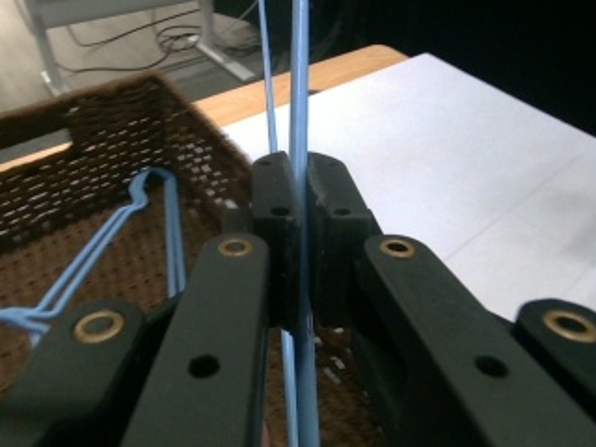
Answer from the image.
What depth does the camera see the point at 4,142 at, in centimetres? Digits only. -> 29.3
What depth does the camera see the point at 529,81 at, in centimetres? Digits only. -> 111.1
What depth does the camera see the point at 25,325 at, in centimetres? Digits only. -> 22.2
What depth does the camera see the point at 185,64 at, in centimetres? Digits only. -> 192.6
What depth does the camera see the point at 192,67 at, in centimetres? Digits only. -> 191.6
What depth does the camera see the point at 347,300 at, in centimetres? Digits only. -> 9.1
